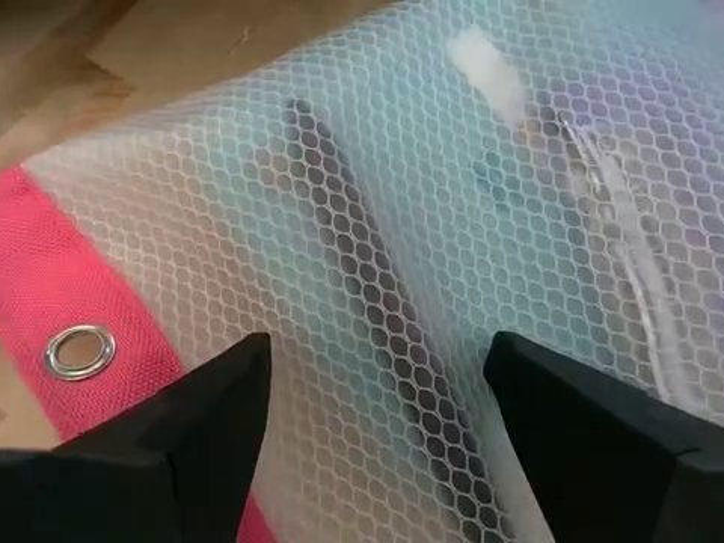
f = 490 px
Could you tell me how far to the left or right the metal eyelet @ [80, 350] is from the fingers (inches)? left: 2.8
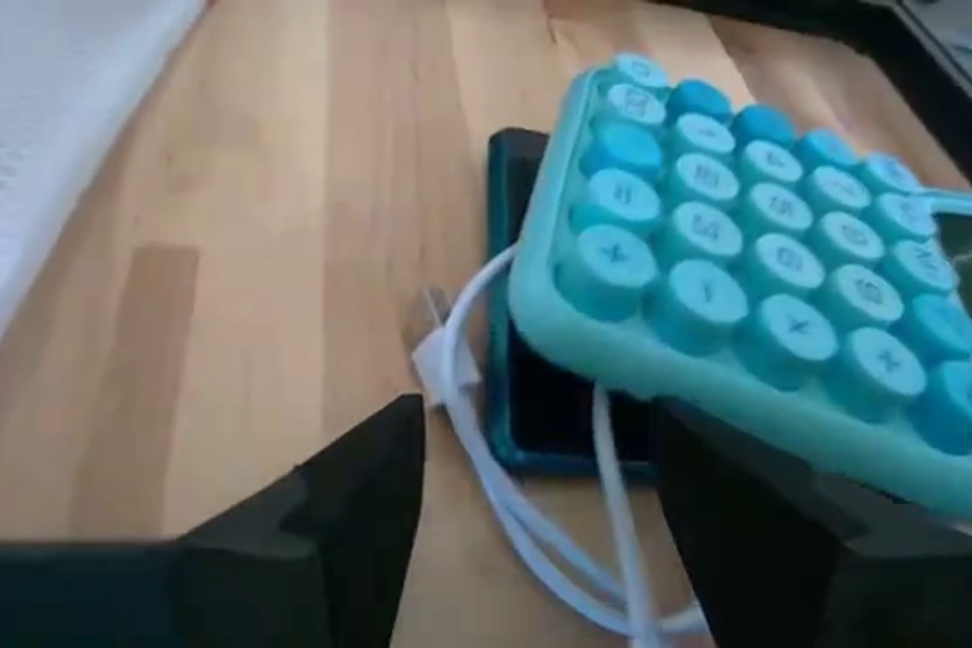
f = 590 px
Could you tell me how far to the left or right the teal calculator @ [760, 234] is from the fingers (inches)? right: 2.1
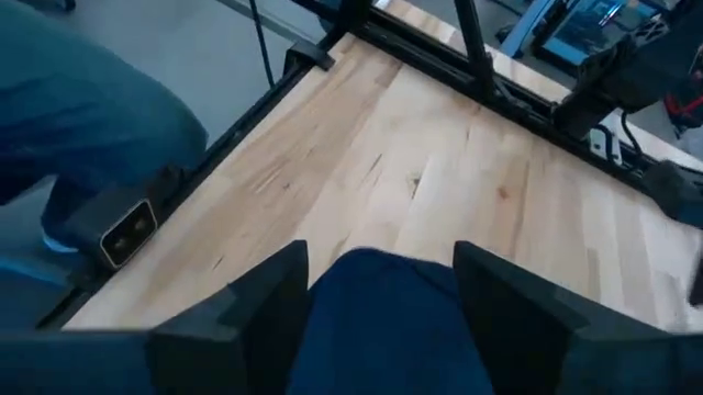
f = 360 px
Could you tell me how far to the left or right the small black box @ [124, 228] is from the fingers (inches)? left: 6.5
